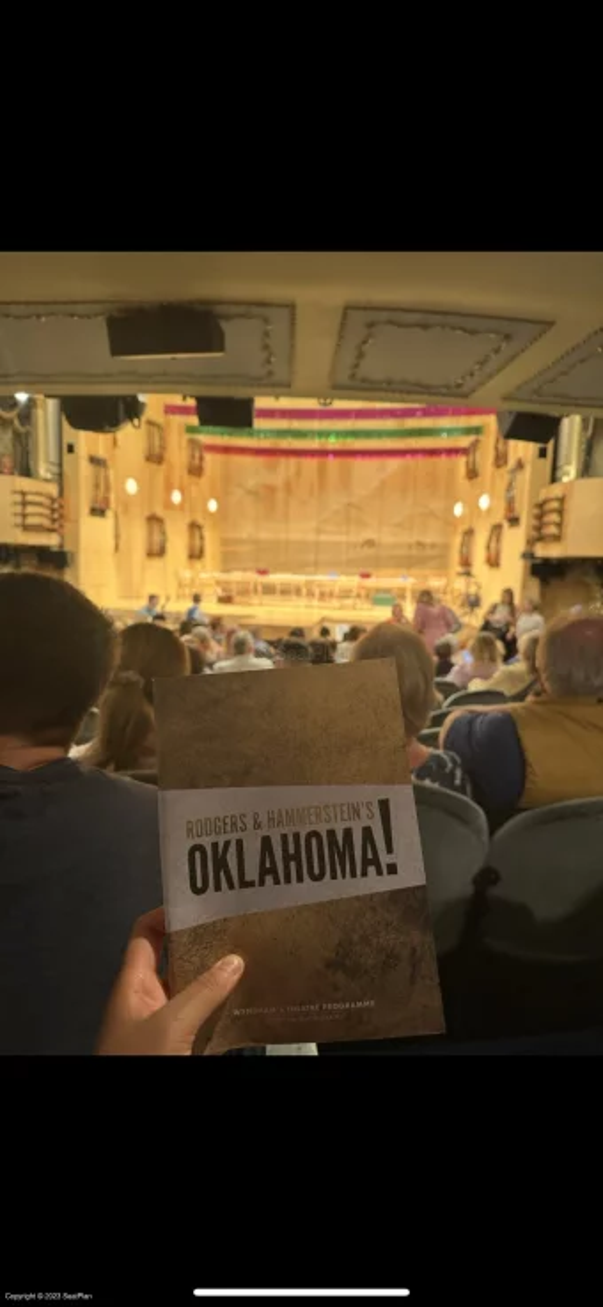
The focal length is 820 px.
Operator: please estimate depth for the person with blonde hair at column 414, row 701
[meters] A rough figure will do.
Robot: 2.2 meters
